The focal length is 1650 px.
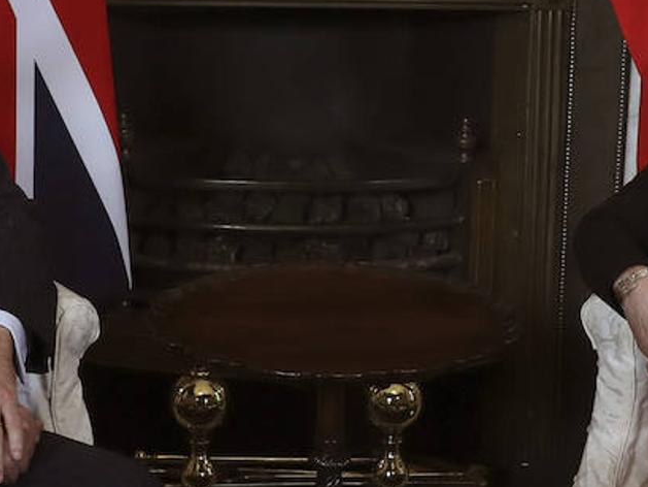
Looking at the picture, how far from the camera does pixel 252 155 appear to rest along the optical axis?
3.31 metres

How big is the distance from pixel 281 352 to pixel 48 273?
0.35m

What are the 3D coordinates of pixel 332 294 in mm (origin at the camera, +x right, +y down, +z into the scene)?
(12, 76, 2480)

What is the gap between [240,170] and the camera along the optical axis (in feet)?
10.6

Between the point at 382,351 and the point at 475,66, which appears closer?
the point at 382,351

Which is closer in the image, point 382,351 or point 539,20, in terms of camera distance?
point 382,351

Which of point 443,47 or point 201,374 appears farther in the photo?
point 443,47

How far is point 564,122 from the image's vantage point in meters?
3.04

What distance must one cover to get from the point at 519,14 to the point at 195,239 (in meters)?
0.75

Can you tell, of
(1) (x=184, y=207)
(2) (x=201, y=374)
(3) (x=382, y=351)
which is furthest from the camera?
(1) (x=184, y=207)

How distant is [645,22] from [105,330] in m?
1.16

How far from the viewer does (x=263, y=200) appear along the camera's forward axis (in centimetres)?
317

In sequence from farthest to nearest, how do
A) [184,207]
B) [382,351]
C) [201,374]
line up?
[184,207] > [201,374] > [382,351]

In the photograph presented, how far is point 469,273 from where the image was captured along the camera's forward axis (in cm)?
318

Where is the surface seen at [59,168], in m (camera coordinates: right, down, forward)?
(-0.43, -0.12, 2.67)

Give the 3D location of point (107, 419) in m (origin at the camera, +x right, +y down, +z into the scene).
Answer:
(-0.44, 0.35, 3.34)

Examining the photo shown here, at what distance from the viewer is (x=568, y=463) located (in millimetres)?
3203

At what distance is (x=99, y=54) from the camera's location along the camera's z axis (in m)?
2.63

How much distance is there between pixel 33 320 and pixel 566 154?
136 cm

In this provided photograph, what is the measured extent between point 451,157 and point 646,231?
1039 mm

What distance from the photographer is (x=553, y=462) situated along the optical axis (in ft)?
10.5

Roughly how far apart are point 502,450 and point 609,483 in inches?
44.7

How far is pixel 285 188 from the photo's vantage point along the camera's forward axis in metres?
3.09
